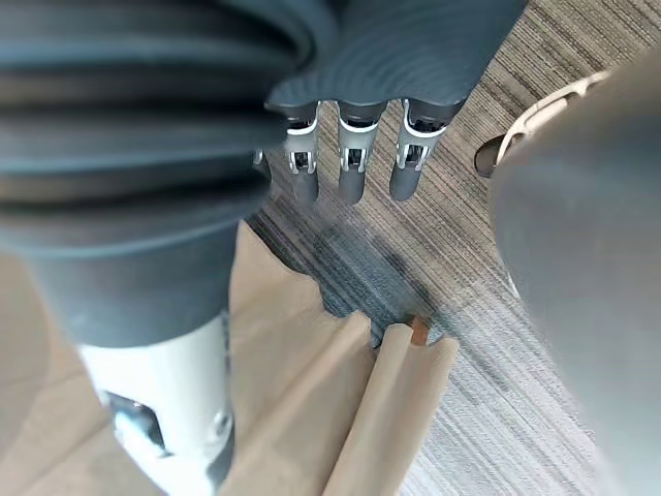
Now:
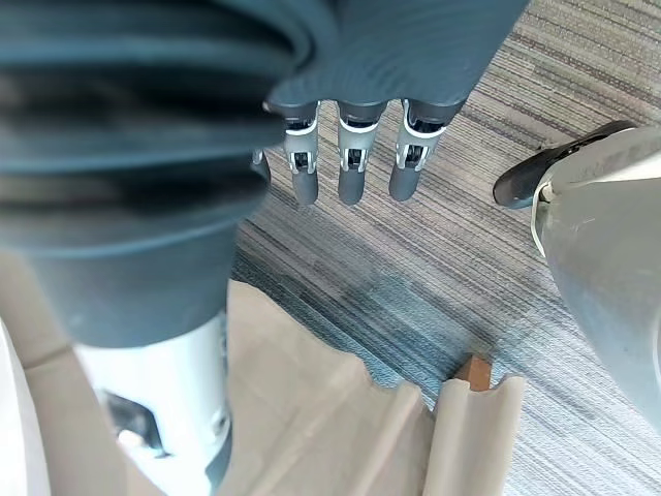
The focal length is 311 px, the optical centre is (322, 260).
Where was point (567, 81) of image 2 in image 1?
[567, 63]
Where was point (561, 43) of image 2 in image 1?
[571, 25]
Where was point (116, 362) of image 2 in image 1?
on the gripper
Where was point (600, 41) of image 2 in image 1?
[605, 33]
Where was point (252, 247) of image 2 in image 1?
hidden
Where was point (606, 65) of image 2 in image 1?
[604, 57]
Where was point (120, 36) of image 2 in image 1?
on the gripper
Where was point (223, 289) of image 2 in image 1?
on the gripper
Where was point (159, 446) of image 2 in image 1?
on the gripper
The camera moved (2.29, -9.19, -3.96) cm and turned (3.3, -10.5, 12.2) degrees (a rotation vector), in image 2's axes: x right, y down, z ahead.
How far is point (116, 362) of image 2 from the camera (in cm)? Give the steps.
Same point in image 1: it moves with the camera, so can't triangulate
Depth ≈ 6.1 cm
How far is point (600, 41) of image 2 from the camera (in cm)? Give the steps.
Same point in image 1: (605, 33)
Lens distortion: too large to triangulate
Depth ≈ 43.5 cm
